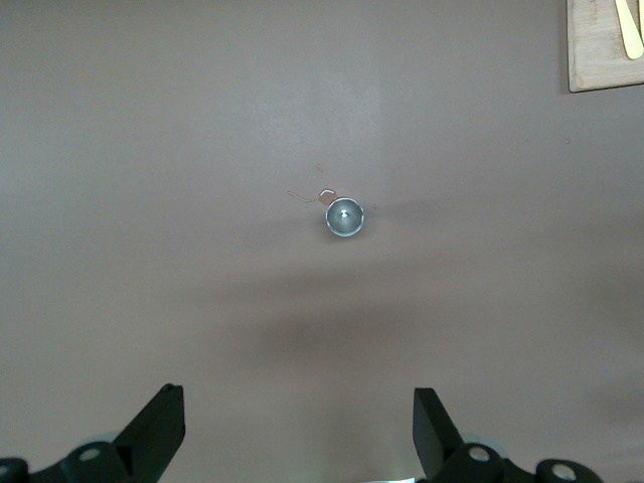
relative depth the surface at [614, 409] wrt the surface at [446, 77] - 98 mm
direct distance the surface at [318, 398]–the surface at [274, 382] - 80 mm
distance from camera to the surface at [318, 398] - 656 mm
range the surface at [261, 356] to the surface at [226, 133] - 358 mm
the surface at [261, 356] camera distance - 642 mm
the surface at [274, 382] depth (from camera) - 650 mm
